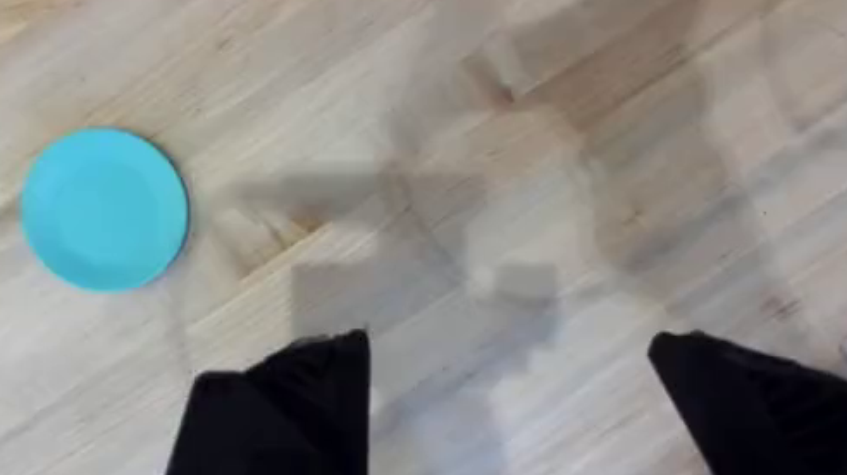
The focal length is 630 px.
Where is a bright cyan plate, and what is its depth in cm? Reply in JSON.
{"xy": [104, 209], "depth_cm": 44.7}
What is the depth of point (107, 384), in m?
0.461
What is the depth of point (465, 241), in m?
0.464
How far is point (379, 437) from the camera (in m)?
0.471
